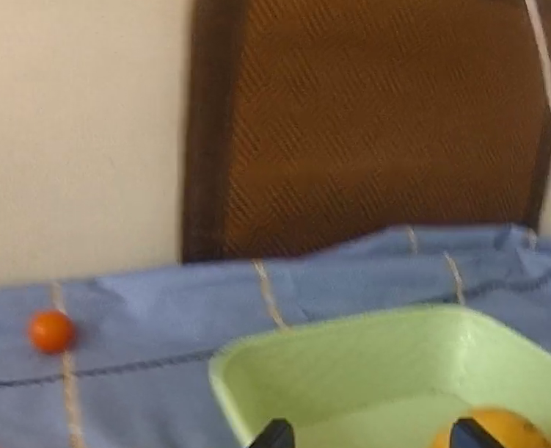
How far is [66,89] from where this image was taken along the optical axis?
0.370 metres

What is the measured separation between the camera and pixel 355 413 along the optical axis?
0.299 meters

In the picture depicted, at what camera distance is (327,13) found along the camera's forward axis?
0.387m

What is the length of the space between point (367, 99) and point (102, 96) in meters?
0.206

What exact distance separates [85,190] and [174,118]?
0.085 metres

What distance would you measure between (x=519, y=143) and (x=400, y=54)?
0.578 ft

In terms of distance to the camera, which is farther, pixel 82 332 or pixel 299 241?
pixel 299 241

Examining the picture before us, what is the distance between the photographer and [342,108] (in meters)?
0.427

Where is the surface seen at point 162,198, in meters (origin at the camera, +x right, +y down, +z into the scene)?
(-0.089, -0.021, 0.423)

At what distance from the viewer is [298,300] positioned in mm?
417

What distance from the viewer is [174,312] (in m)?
0.401

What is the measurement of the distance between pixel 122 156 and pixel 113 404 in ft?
0.605

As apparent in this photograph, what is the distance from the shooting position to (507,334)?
291 mm

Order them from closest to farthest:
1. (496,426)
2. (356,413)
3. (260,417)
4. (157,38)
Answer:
(496,426) < (260,417) < (356,413) < (157,38)

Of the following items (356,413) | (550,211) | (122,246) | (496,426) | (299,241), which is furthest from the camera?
(550,211)

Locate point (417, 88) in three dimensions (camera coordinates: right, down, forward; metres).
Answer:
(0.116, -0.117, 0.443)

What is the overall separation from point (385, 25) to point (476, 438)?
1.185ft

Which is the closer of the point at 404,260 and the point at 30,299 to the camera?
the point at 30,299

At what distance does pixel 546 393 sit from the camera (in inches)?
10.20

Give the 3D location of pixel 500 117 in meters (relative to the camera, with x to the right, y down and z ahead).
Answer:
(0.211, -0.107, 0.489)

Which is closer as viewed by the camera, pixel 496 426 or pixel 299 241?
pixel 496 426

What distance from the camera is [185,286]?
41.1 centimetres

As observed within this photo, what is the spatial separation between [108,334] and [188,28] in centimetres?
22.3
